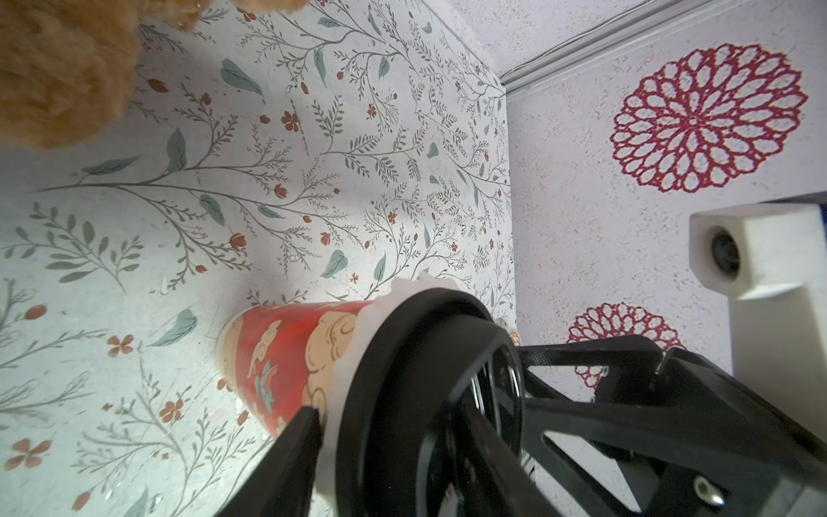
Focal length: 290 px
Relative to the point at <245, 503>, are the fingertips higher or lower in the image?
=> Higher.
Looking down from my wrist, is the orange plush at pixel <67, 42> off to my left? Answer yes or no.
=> Yes.
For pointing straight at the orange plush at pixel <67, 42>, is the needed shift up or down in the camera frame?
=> up
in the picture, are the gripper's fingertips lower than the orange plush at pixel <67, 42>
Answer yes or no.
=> Yes.
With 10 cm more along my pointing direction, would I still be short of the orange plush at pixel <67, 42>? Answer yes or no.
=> No.
